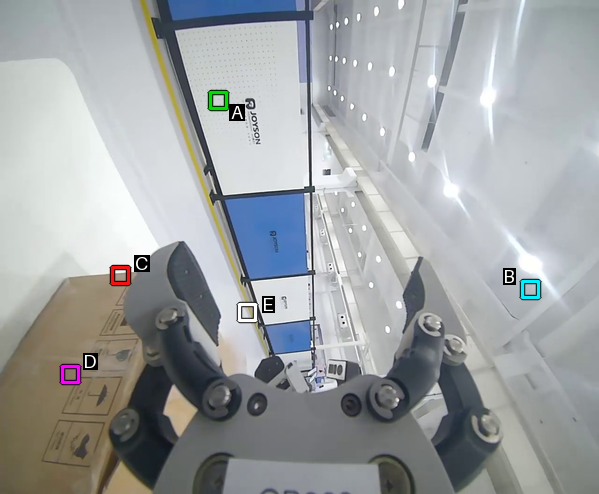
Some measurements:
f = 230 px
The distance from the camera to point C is 1.0 feet.
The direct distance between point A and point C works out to 7.3 feet.
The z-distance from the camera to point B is 13.2 feet.
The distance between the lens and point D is 0.7 feet.
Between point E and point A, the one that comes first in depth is point A.
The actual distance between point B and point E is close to 17.3 feet.
